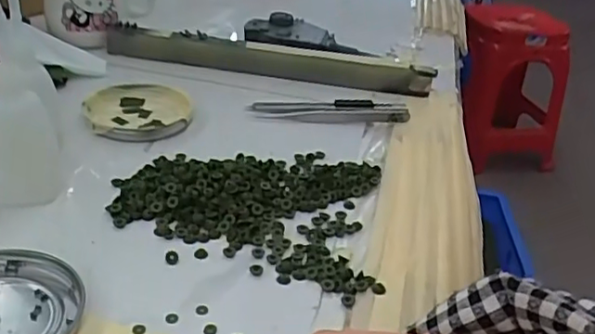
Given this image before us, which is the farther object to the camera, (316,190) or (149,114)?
(149,114)

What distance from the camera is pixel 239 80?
1.811 ft

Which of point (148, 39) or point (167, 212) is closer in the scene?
point (167, 212)

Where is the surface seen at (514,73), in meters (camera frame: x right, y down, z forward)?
(0.737, -0.317, 2.121)

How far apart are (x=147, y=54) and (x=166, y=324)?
345 millimetres

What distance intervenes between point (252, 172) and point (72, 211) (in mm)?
112

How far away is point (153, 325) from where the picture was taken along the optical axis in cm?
29.4

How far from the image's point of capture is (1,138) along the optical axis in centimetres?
34.6

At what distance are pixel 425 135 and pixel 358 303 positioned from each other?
8.16 inches

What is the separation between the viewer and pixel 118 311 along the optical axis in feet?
0.977

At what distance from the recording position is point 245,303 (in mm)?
313

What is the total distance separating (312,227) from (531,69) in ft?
6.668

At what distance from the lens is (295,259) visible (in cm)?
34.4

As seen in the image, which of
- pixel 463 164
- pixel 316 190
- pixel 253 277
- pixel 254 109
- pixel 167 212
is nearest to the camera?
pixel 253 277

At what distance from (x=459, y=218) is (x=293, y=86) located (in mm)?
215

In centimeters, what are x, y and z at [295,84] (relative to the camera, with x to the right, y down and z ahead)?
(-0.2, -7.3, 55.0)

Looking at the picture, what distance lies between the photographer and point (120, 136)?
44.1cm

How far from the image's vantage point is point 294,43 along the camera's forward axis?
58.3 centimetres

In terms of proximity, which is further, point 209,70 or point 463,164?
point 209,70

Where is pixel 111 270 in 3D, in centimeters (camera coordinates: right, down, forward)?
(-9.6, 5.3, 32.1)

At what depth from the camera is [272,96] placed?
0.522m

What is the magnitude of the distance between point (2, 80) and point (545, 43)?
5.947 ft

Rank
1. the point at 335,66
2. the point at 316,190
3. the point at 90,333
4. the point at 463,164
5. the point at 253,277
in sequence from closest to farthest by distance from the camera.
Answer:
1. the point at 90,333
2. the point at 253,277
3. the point at 316,190
4. the point at 463,164
5. the point at 335,66
